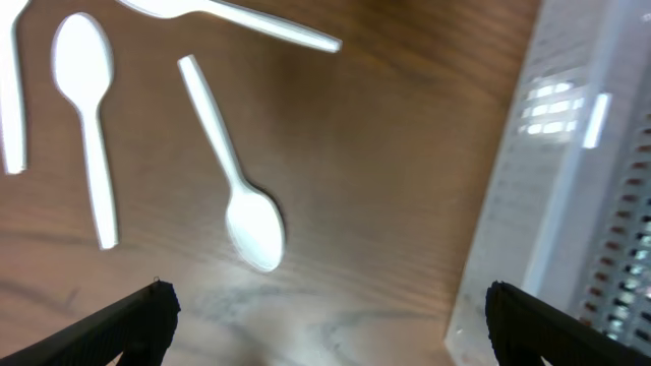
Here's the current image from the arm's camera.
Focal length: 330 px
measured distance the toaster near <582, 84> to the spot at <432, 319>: Toaster not visible
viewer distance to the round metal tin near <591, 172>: Not in frame
